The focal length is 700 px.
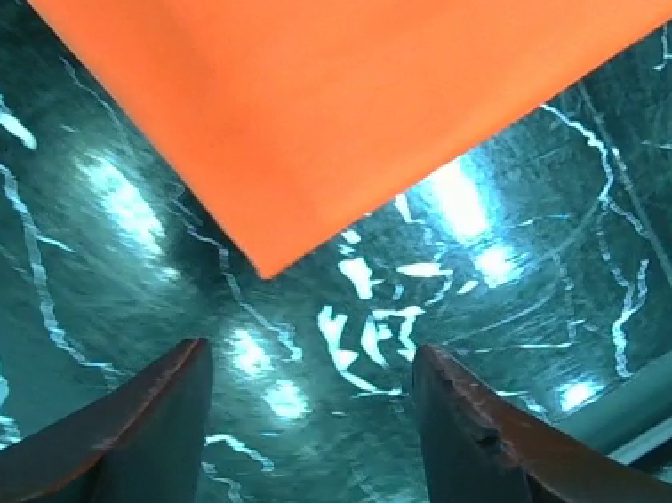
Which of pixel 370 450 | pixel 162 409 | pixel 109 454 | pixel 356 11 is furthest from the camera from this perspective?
pixel 370 450

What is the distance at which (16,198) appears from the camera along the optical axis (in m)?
0.20

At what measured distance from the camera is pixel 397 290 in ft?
0.72

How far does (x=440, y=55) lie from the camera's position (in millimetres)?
181

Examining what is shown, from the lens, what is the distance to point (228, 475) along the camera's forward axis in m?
0.23

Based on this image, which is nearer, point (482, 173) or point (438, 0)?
point (438, 0)

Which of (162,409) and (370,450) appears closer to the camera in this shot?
(162,409)

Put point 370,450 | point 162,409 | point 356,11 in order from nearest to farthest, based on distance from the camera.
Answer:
point 162,409, point 356,11, point 370,450

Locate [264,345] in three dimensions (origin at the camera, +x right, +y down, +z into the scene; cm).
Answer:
(-2.3, 3.0, 21.9)

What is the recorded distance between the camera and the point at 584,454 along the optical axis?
0.297 ft

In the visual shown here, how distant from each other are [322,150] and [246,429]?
0.324 ft

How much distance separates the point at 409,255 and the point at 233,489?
10.0 centimetres

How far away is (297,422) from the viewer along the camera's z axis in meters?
0.23

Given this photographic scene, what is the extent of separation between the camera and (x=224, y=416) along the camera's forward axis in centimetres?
22.5

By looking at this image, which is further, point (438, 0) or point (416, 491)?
point (416, 491)

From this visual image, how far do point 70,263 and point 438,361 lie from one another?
0.12 meters

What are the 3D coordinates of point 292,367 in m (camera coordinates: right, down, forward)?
(-0.014, 0.037, 0.222)

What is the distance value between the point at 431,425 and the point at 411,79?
0.297ft

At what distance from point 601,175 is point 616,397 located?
8.1 cm

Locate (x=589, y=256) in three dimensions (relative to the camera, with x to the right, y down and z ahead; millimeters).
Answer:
(81, 2, 224)

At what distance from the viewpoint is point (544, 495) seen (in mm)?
73

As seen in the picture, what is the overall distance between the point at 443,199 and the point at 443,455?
104 millimetres

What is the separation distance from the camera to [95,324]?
0.21 m
